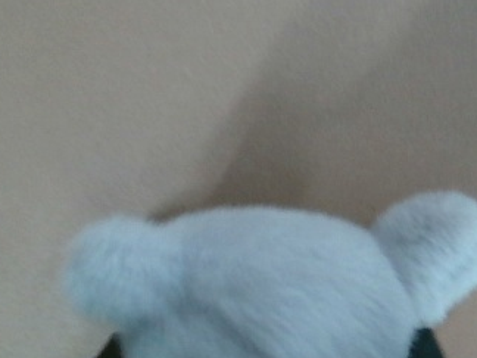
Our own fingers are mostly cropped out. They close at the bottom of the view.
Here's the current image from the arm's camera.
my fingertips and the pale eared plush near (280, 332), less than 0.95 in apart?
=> no
